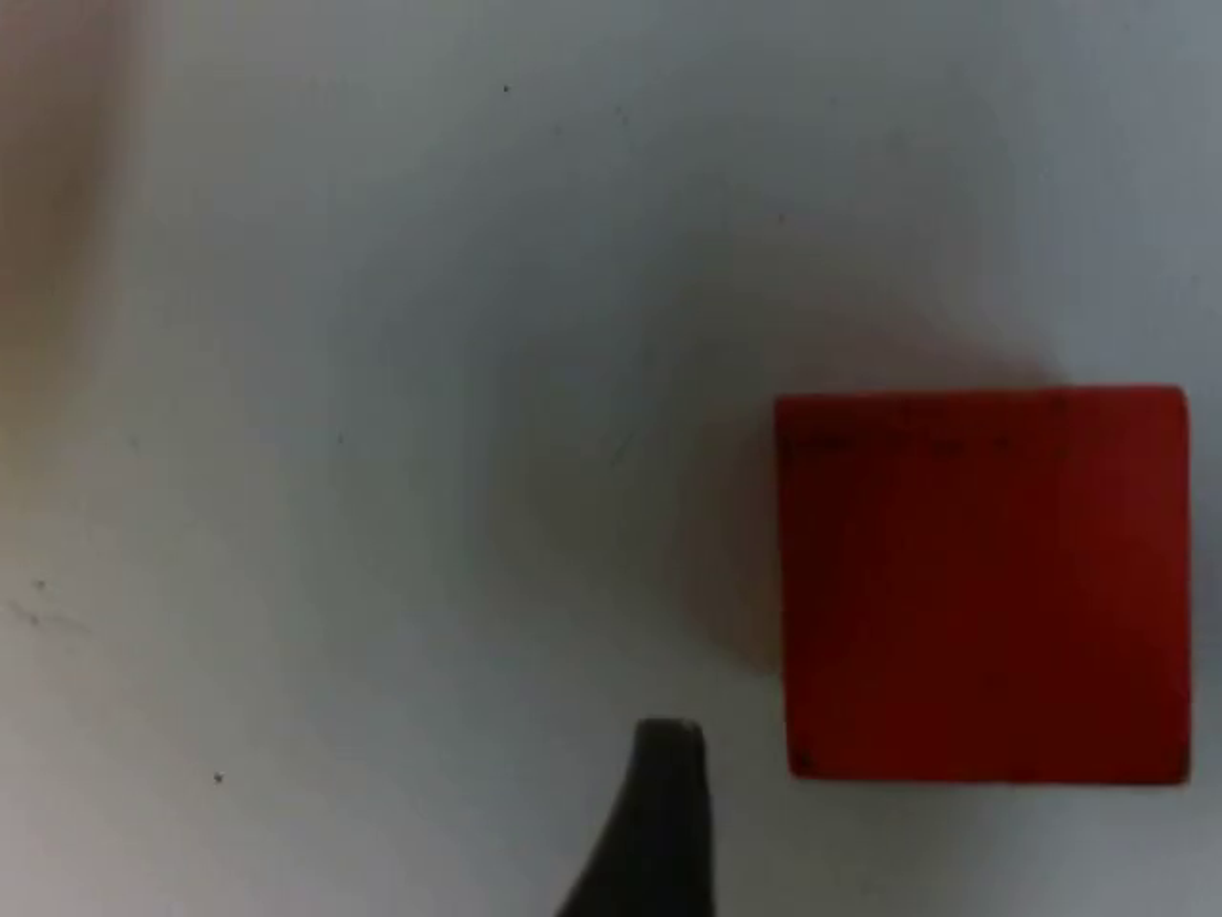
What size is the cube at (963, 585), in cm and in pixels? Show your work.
Real size ≈ 4.9 cm
Edge pixels: (781, 585), (1190, 585)
Apparent size = 1190 - 781 = 409 px
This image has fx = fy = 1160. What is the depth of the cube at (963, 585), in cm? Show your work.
Depth = focal length * real size / apparent size = 1160 * 4.9 / 409 = 13.9 cm
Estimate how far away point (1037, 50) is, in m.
0.187
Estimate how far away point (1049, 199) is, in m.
0.188
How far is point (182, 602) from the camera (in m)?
0.215
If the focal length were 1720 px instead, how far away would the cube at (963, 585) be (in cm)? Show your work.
Depth = focal length * real size / apparent size = 1720 * 4.9 / 409 = 20.6 cm
